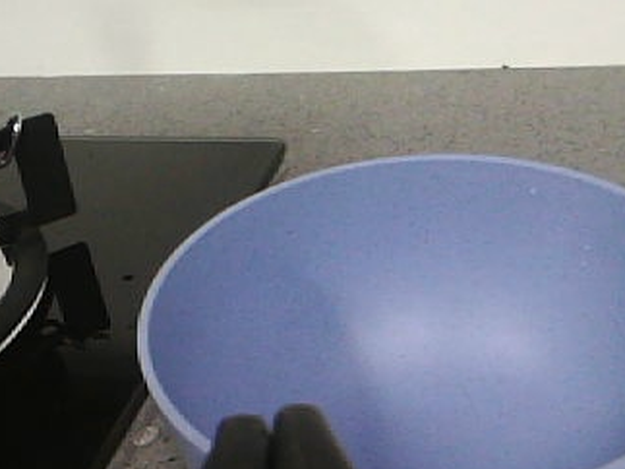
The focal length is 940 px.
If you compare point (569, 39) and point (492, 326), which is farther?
point (569, 39)

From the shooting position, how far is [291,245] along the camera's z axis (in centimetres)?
29.7

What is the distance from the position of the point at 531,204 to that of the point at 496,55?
11.39 inches

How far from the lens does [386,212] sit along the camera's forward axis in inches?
12.13

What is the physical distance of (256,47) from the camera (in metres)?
0.591

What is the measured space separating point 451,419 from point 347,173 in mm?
83

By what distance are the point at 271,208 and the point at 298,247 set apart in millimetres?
15

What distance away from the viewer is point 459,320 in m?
0.316

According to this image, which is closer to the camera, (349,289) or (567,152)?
(349,289)

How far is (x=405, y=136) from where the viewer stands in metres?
0.485

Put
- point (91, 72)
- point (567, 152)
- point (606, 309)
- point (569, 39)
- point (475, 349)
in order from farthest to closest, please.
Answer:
point (91, 72)
point (569, 39)
point (567, 152)
point (475, 349)
point (606, 309)

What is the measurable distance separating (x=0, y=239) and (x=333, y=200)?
0.173 m

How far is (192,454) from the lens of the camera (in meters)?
0.210

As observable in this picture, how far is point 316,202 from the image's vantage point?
30.1 centimetres

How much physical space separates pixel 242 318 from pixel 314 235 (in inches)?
1.44

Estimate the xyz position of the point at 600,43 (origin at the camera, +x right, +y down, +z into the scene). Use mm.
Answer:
(165, -110, 552)

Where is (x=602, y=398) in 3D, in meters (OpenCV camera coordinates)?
(0.085, 0.048, 0.284)

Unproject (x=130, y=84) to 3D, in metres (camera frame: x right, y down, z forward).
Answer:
(-0.113, -0.093, 0.585)

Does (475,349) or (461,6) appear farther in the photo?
(461,6)

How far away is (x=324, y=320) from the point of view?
302 mm

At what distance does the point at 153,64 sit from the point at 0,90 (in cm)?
10.0

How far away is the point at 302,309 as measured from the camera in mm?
297

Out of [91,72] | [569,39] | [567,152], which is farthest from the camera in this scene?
[91,72]
